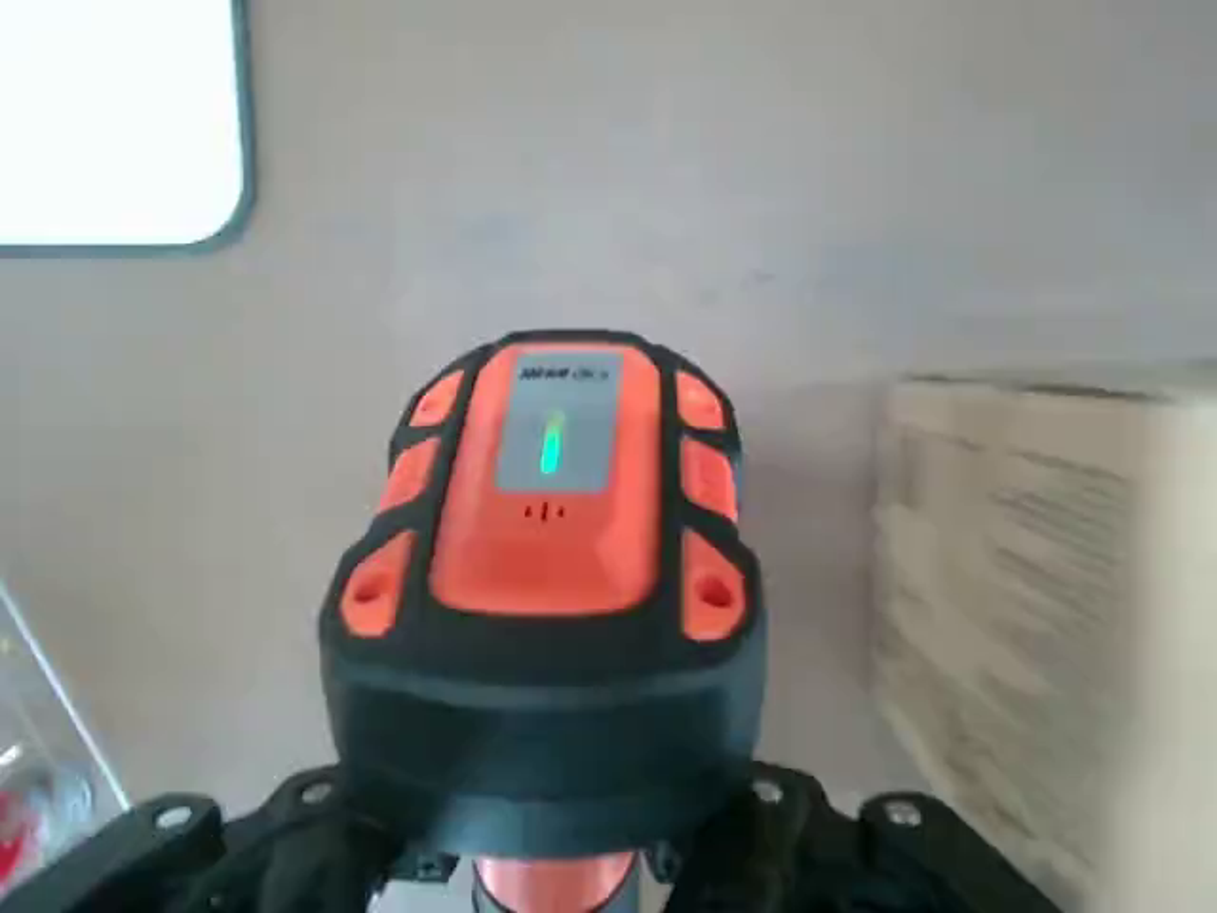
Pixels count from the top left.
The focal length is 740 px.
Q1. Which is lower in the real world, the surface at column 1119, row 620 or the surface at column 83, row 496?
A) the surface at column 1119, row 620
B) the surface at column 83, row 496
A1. B

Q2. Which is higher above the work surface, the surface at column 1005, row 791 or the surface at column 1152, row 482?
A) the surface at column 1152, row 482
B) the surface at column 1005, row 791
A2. A

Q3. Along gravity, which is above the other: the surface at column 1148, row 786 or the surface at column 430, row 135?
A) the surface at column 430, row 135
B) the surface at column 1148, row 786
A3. B

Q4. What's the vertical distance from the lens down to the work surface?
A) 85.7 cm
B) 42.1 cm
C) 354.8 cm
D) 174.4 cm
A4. B

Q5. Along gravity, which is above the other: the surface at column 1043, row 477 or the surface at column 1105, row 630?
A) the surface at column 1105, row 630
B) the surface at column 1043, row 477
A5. A

